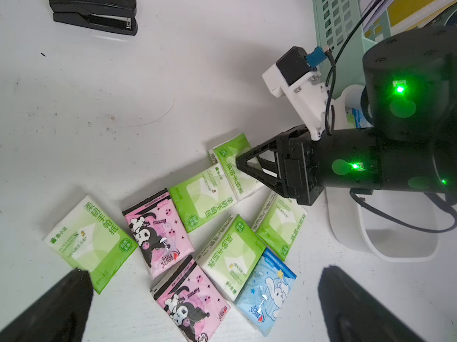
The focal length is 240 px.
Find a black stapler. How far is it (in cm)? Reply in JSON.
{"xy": [101, 8], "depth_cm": 30.5}
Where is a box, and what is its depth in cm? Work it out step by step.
Position in the image: (229, 257)
Edge pixels: (213, 281), (252, 232)
Size in the image = √((252 - 213)² + (281 - 232)²) = 63 px
True size ≈ 7.0 cm
Distance from the camera = focal length × true size / size in the image = 240 × 7.0 / 63 = 26.7 cm
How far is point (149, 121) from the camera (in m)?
0.322
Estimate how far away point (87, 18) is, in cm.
31.7
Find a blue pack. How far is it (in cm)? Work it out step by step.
Position in the image: (260, 301)
Edge pixels: (247, 280), (284, 302)
Size in the image = √((284 - 247)² + (302 - 280)²) = 43 px
True size ≈ 5.2 cm
Distance from the camera = focal length × true size / size in the image = 240 × 5.2 / 43 = 29.0 cm
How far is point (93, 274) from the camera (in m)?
0.234
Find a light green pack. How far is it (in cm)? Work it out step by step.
Position in the image: (89, 241)
Edge pixels: (64, 217), (118, 268)
Size in the image = √((118 - 64)² + (268 - 217)²) = 74 px
True size ≈ 7.1 cm
Distance from the camera = focal length × true size / size in the image = 240 × 7.1 / 74 = 23.0 cm
